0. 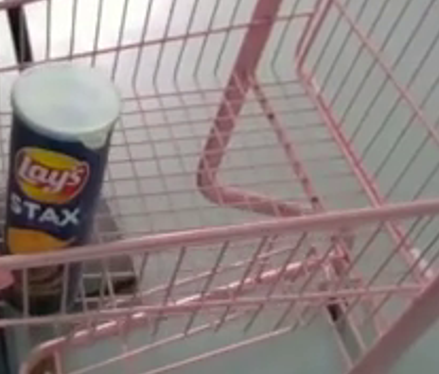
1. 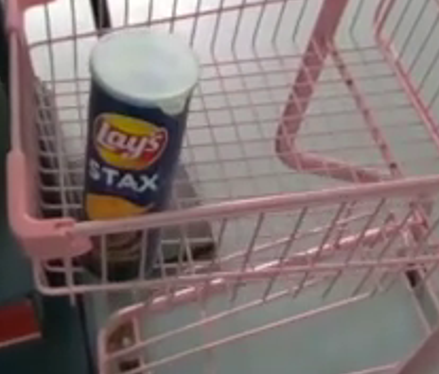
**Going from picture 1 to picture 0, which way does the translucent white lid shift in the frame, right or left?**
left

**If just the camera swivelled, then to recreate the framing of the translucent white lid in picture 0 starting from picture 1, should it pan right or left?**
right

